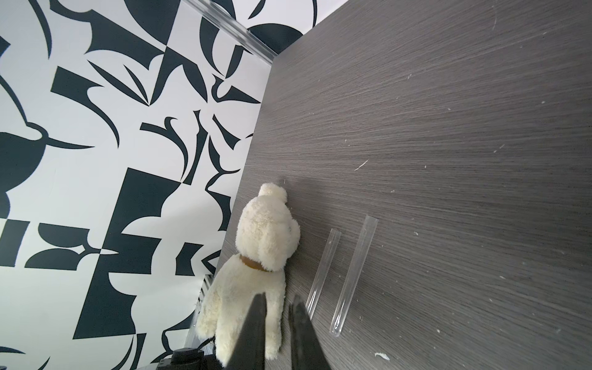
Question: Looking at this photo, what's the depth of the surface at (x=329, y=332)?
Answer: 27.7 cm

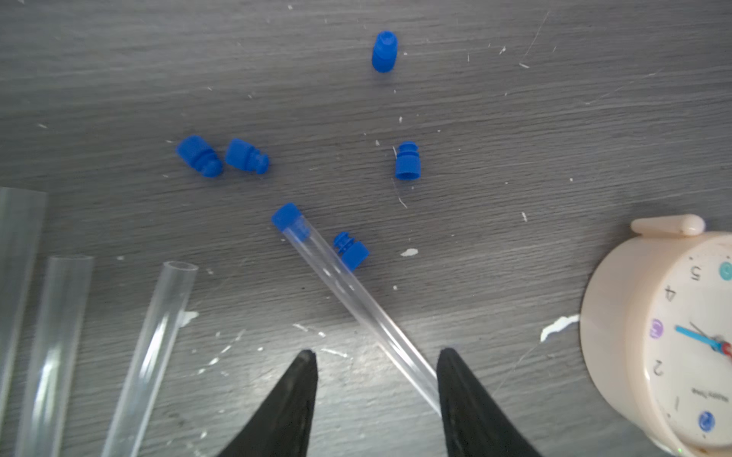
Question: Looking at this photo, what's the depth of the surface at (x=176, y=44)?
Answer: 15.5 cm

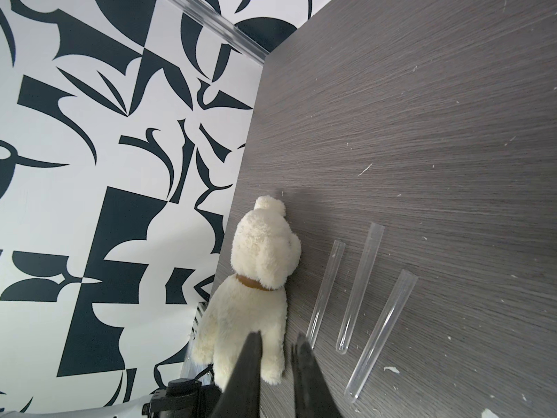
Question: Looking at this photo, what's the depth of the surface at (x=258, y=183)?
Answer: 57.3 cm

